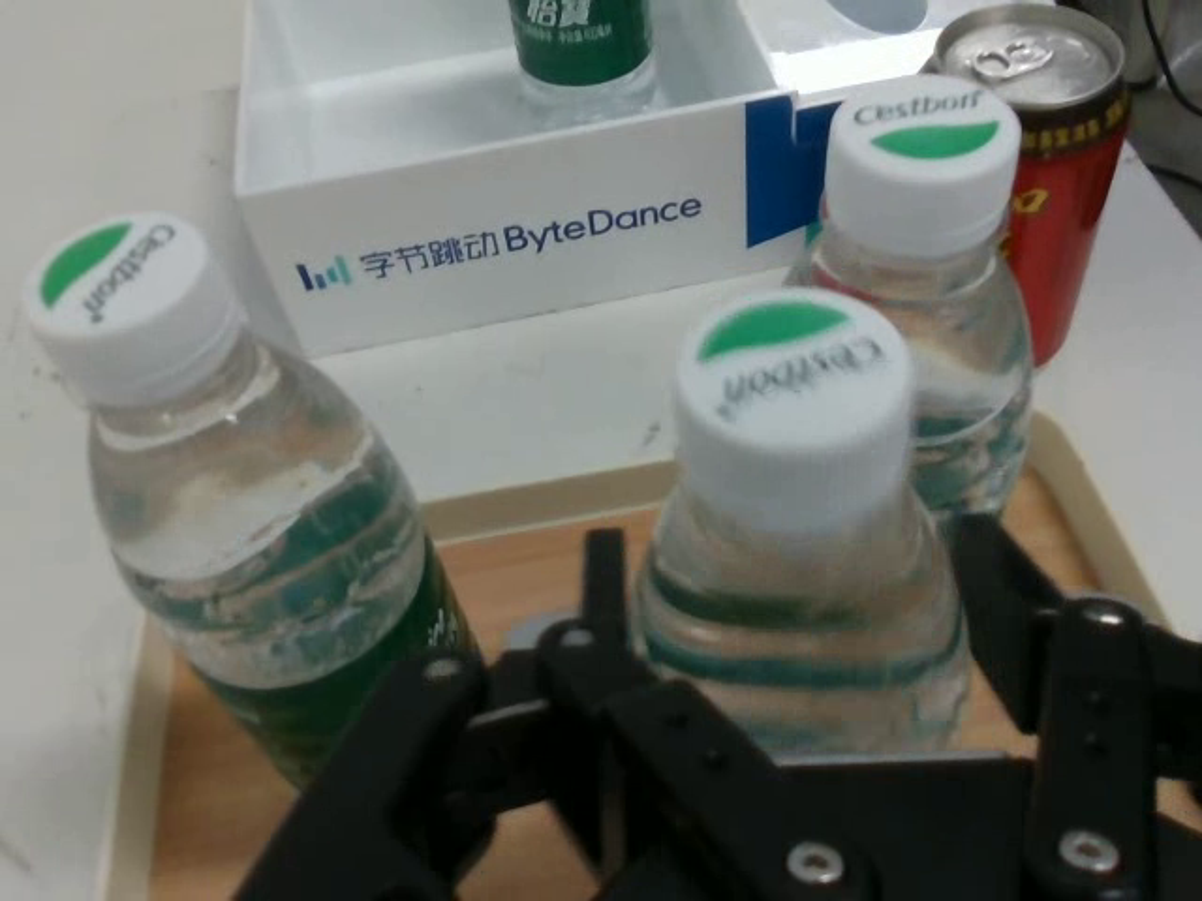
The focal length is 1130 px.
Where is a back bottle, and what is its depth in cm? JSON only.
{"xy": [228, 509], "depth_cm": 20.0}
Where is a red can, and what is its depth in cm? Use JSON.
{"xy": [1050, 169], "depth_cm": 33.5}
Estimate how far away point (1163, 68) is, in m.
1.304
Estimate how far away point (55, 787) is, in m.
0.333
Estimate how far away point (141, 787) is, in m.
0.322
